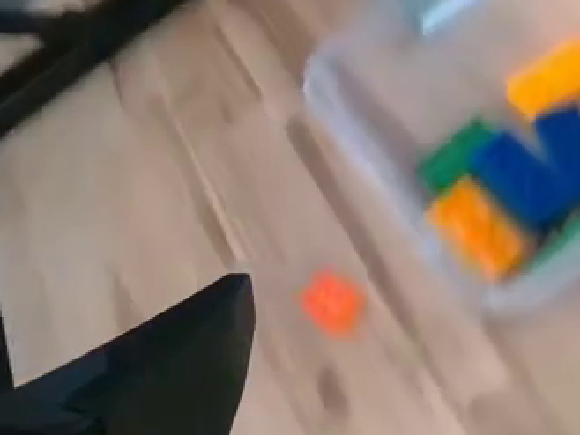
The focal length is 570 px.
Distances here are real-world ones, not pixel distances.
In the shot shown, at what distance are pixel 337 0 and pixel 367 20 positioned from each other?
0.04 m

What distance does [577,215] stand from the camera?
1.153 ft

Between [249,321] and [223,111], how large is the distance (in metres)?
0.46

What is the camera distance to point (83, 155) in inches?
24.07

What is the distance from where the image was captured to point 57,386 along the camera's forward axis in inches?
2.73

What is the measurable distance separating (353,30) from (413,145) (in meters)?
0.14

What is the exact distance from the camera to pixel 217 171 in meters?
0.52

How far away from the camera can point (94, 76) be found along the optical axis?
0.65 meters

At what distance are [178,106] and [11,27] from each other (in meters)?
0.19

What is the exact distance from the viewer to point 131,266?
528mm

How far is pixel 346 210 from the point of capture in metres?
0.45

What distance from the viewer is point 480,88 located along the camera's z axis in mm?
435

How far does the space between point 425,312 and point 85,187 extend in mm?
366

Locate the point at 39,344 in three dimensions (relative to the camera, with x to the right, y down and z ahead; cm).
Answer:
(-21.5, 11.0, 54.0)

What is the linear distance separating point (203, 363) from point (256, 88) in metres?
0.48

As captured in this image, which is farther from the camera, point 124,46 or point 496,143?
point 124,46

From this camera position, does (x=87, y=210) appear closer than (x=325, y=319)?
No

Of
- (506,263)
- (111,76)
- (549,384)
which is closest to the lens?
(549,384)

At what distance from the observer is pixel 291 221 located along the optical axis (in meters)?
0.47

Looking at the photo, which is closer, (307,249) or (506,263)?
(506,263)

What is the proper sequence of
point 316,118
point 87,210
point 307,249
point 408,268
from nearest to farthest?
point 408,268 < point 307,249 < point 316,118 < point 87,210

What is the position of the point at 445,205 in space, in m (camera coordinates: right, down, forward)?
(0.111, -0.009, 0.398)

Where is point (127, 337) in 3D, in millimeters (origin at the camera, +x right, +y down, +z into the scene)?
(-22, 16, 83)
